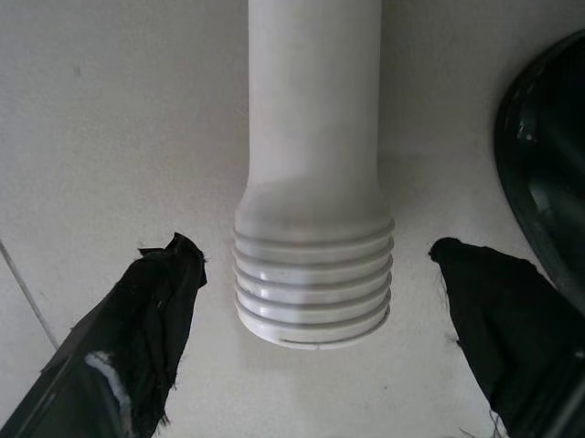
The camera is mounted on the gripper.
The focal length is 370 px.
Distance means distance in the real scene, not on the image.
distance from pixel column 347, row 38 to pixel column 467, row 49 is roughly 1.9 inches
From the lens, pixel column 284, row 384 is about 6.4 inches away.
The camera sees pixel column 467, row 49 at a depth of 4.4 inches.
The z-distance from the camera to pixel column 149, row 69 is 4.8 inches.
